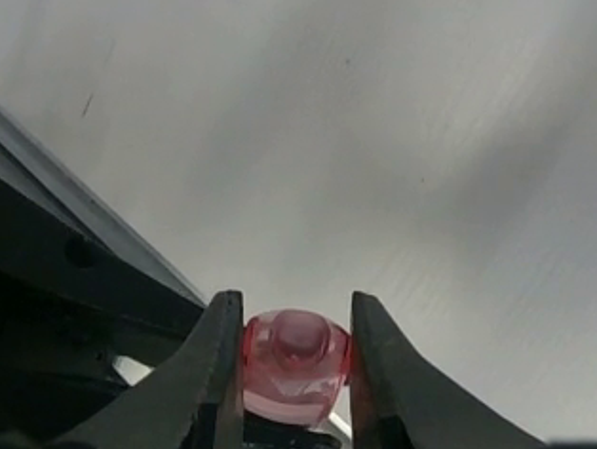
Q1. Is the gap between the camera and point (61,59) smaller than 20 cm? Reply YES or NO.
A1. NO

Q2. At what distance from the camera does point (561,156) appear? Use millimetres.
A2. 293 mm

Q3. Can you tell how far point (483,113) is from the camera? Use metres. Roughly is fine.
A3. 0.31 m

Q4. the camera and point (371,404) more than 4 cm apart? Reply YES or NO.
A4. YES

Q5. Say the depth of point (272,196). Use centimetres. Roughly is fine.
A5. 37 cm

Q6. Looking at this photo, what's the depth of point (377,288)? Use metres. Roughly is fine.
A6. 0.35 m

